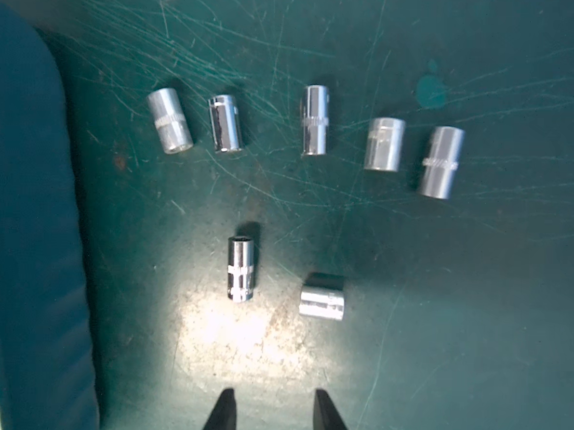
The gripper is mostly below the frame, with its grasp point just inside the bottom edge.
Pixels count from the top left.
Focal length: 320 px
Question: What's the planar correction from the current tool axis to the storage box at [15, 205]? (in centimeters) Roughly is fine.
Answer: 9 to the left, 5 up

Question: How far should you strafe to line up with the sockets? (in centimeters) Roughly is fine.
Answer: 2 to the right

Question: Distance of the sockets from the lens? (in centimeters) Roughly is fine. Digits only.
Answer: 13

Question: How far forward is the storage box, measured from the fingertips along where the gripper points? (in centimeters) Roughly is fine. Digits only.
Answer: 4

